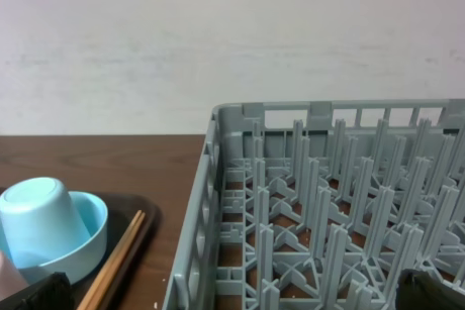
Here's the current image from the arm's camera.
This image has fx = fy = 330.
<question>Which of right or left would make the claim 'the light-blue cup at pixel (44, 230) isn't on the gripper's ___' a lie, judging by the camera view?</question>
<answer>left</answer>
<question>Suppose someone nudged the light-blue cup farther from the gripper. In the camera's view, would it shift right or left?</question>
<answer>left</answer>
